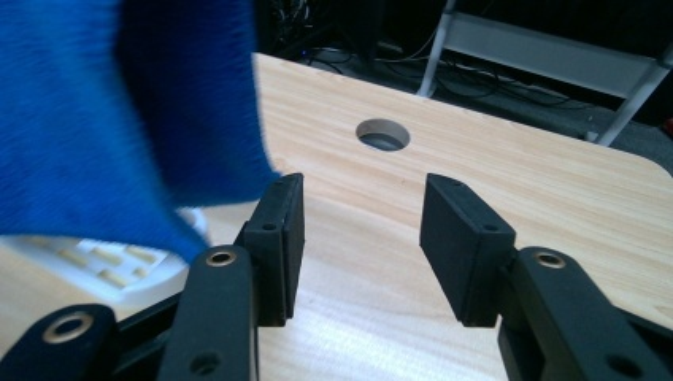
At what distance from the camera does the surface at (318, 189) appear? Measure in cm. 26.3 cm or so.
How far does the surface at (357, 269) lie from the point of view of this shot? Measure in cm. Depth: 21.6 cm.
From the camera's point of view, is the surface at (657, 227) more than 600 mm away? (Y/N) N
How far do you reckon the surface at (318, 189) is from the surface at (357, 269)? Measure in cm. Best guess: 7.3 cm.
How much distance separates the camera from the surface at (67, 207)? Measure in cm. The surface at (67, 207) sits about 14.6 cm away.
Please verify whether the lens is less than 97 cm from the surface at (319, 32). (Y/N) N
